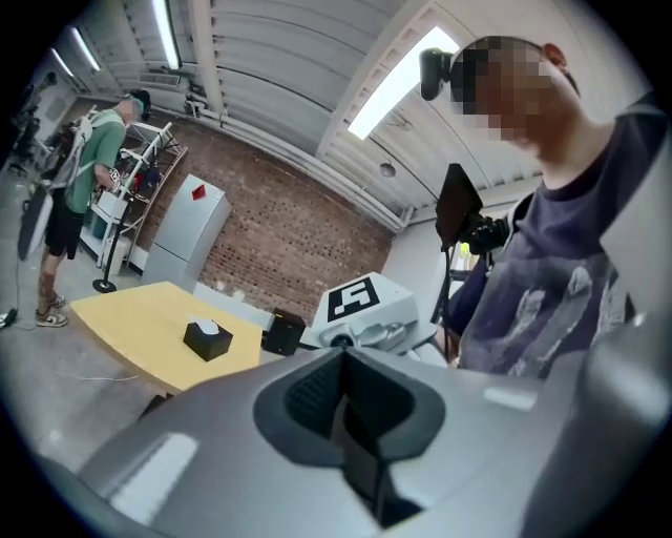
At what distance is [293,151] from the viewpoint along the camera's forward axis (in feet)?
5.801

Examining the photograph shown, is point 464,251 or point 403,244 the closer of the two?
point 464,251

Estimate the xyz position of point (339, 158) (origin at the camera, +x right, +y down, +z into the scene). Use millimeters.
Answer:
(-24, -1672, 2096)

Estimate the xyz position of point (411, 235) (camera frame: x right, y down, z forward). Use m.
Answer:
(1.198, -0.572, 2.561)

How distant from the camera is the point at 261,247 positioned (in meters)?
2.082

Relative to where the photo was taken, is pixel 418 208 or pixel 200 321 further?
pixel 418 208

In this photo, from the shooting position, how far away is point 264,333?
2.053 m

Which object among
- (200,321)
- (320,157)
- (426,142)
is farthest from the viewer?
(320,157)

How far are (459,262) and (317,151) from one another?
8.295 ft

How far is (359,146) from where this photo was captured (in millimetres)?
1763

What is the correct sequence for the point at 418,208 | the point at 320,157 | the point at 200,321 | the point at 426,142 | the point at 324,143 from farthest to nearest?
1. the point at 418,208
2. the point at 320,157
3. the point at 324,143
4. the point at 426,142
5. the point at 200,321

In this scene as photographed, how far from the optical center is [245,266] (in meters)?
2.005

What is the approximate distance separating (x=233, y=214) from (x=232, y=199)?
0.235 metres

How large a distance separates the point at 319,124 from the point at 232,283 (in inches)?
95.71

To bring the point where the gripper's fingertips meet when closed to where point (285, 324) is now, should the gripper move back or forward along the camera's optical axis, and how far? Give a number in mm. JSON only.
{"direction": "forward", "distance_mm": 1735}

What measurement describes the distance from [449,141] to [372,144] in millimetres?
915

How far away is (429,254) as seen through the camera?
2051mm

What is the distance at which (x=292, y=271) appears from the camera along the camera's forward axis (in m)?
2.261

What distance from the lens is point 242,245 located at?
6.475 feet

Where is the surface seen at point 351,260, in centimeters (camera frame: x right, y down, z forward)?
(16.6, -15.1, 260.6)

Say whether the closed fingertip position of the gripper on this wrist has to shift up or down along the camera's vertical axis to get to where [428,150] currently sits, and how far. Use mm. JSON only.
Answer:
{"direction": "up", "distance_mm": 1392}

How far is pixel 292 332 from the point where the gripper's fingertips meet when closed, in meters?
2.023

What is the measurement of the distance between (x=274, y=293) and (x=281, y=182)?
1664 mm

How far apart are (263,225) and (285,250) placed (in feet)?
1.578

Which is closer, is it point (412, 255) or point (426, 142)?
point (426, 142)

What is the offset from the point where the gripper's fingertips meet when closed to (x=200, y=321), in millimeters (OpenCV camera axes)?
(-479, 120, 301)

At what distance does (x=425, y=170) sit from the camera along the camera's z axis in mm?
1694
